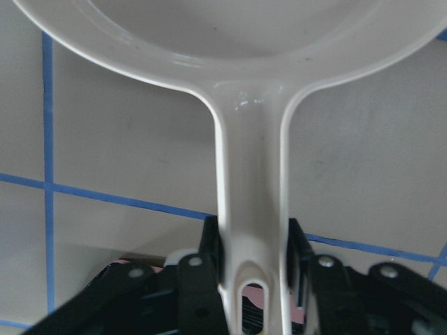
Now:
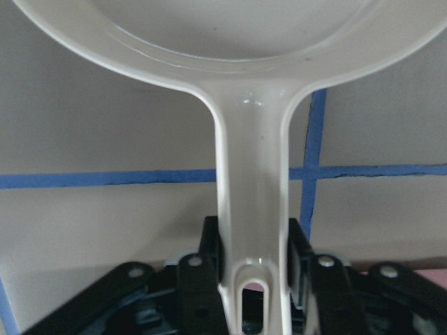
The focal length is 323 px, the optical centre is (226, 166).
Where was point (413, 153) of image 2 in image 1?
[322, 246]
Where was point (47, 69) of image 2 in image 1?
[115, 155]
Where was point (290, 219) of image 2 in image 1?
on the gripper
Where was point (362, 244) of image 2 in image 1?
hidden
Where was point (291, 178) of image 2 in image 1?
hidden
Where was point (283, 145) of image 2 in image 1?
moved
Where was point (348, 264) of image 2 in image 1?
on the gripper
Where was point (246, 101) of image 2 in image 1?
moved
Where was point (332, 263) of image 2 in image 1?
on the gripper
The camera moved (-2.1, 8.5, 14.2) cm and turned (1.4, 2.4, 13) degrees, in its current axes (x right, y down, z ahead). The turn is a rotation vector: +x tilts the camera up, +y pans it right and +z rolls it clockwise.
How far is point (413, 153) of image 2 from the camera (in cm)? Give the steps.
Match in image 1: (322, 246)
Lens distortion: small
With the camera's turn undone = (322, 246) rotated by (-1.4, -2.4, -13) degrees = (324, 231)
Disparity in x = 324 - 413 = -89 px
Pixels from centre = 324 - 226 = 98 px
Depth = (focal length * move right - pixels from centre * move ahead) / disparity = (323 * (-2.1) - 98 * 14.2) / (-89) = (-678.3 - 1391.6) / (-89) = -2069.9 / (-89) = 23.3 cm
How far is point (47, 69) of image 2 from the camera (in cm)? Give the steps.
Match in image 1: (115, 155)
Lens distortion: small
With the camera's turn undone = (115, 155) rotated by (-1.4, -2.4, -13) degrees = (101, 190)
Disparity in y = 190 - 69 = 121 px
Pixels from centre = 190 - 166 = 24 px
Depth = (focal length * move down - pixels from centre * move ahead) / disparity = (323 * 8.5 - 24 * 14.2) / 121 = (2745.5 - 340.8) / 121 = 2404.7 / 121 = 19.9 cm
